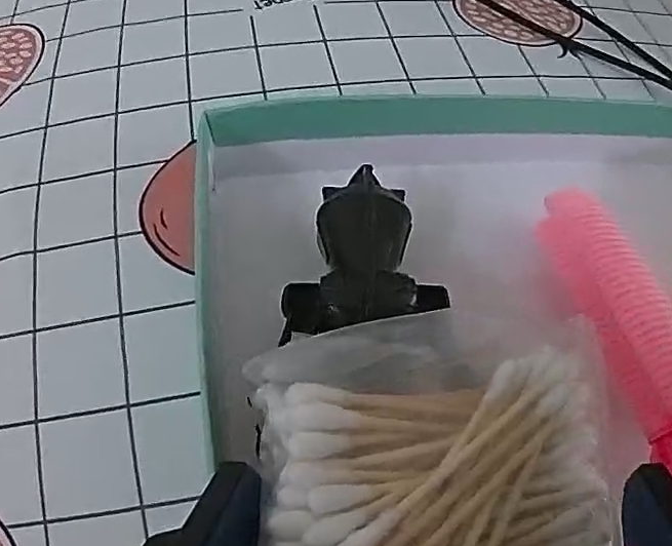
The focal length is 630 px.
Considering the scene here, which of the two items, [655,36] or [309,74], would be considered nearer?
[309,74]

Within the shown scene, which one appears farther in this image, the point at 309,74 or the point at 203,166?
the point at 309,74

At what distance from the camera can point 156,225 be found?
200mm

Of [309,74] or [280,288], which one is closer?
[280,288]

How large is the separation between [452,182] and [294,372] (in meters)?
0.12

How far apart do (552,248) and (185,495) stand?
12.9 cm

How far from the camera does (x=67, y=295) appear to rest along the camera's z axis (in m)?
0.18

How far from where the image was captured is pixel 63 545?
146 millimetres

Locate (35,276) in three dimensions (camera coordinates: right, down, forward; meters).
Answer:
(-0.098, 0.000, 0.188)

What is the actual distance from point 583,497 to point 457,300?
95 millimetres

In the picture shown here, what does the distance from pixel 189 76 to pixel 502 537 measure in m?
0.21

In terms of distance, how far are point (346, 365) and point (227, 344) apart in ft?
0.25

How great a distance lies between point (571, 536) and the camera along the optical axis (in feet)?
0.32

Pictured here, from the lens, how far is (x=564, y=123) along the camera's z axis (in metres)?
0.21

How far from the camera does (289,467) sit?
101mm

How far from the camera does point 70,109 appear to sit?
0.743 ft

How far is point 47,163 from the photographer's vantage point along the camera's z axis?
0.21 metres

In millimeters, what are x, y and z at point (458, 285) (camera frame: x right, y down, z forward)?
(37, 4, 190)

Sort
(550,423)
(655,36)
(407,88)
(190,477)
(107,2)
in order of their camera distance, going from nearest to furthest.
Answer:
(550,423) → (190,477) → (407,88) → (107,2) → (655,36)

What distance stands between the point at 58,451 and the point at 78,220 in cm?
7.7

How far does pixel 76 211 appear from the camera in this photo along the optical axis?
20.1 centimetres

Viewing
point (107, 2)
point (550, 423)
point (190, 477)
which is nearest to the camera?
point (550, 423)

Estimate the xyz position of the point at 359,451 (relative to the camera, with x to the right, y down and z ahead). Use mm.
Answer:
(3, 29, 102)
